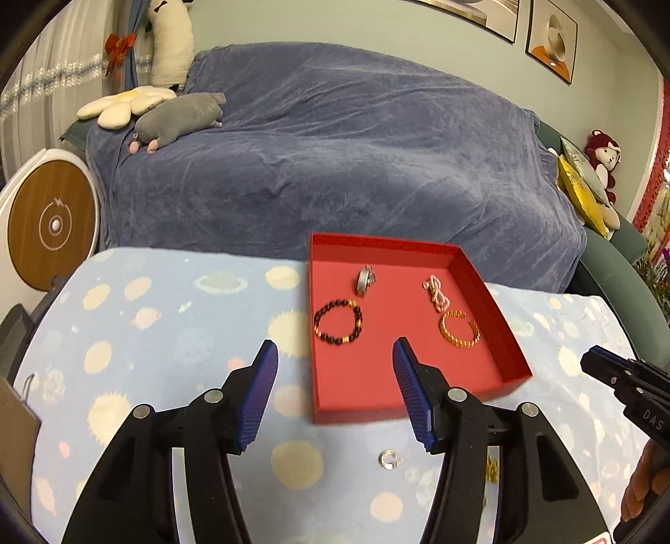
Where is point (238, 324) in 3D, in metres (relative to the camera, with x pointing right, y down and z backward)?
(-0.114, 0.050, -0.282)

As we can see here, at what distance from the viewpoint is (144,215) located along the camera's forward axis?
74.3cm

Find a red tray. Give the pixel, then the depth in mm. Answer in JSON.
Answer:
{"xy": [482, 289], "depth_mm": 327}

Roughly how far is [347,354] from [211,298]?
0.18 m

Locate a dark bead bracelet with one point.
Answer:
(338,321)

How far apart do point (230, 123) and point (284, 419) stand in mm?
1236

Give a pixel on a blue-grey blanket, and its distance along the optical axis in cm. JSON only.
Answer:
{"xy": [335, 147], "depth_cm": 84.4}

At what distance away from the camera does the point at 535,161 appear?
1023 millimetres

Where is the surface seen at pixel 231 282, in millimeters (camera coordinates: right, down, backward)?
(-140, 2, -327)

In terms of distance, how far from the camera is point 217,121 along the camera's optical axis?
0.96 m

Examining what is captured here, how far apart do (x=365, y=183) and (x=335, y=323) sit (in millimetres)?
565

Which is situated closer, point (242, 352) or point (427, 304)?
point (242, 352)

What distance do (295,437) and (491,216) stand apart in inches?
35.72

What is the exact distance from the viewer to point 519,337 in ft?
1.05

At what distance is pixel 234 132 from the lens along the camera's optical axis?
0.86 metres

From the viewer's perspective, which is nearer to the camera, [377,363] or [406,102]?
[377,363]

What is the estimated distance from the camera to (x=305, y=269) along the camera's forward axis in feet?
1.21

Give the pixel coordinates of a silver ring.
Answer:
(390, 458)

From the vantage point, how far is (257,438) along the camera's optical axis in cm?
19.4

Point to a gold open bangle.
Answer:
[459, 329]

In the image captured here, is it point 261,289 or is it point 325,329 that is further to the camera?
point 261,289

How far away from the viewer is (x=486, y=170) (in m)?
0.95
